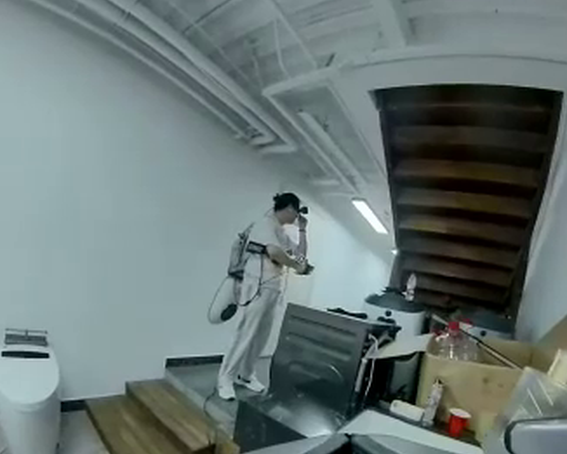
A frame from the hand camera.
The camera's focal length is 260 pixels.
camera proximity the point at (223, 103) vs the point at (393, 117) - the point at (393, 117)
the point at (338, 192) camera range - 12ft
direct distance the point at (428, 96)–the point at (338, 192) - 7ft
farther-by the point at (428, 96) vs the point at (411, 413) - 3ft
depth to the point at (529, 171) - 5ft
